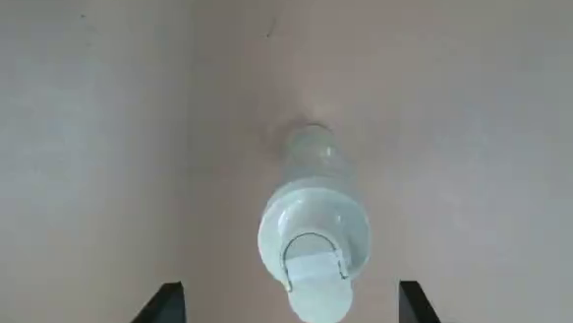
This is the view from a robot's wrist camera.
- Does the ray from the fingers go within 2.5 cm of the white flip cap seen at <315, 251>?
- yes
